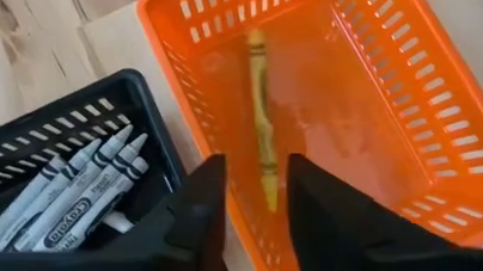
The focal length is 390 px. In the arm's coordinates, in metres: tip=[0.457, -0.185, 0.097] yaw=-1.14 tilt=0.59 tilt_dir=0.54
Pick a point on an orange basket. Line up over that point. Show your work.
Orange basket: pixel (378, 108)
Where the gripper would land: (256, 187)
Gap right in the picture ~ 0.068 m
Gap up in the picture ~ 0.042 m
Picture right, in the arm's axes = (cos(yaw), sin(yaw)) = (cos(-1.14), sin(-1.14)) = (0.418, -0.909)
Picture up, in the arm's axes = (-sin(yaw), cos(yaw)) = (0.909, 0.418)
Move = gap right * picture right + gap up * picture up = 0.068 * (0.418, -0.909) + 0.042 * (0.909, 0.418) = (0.067, -0.044) m
New position = tip + move = (0.457, -0.185) + (0.067, -0.044) = (0.524, -0.229) m
Length of the move = sqrt(0.067**2 + (-0.044)**2) = 0.080 m
Lined up before the move (within 0.02 m)? 0.080 >= 0.02, so no
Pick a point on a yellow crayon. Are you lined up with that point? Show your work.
Yellow crayon: pixel (256, 39)
Where the gripper would land: (256, 187)
Gap right in the picture ~ 0.002 m
Gap up in the picture ~ 0.078 m
Picture right, in the arm's axes = (cos(yaw), sin(yaw)) = (cos(-1.14), sin(-1.14)) = (0.418, -0.909)
Picture up, in the arm's axes = (-sin(yaw), cos(yaw)) = (0.909, 0.418)
Move = gap right * picture right + gap up * picture up = 0.002 * (0.418, -0.909) + 0.078 * (0.909, 0.418) = (0.072, 0.031) m
New position = tip + move = (0.457, -0.185) + (0.072, 0.031) = (0.529, -0.154) m
Length of the move = sqrt(0.072**2 + 0.031**2) = 0.078 m
Lined up (within 0.02 m)? 0.078 >= 0.02, so no
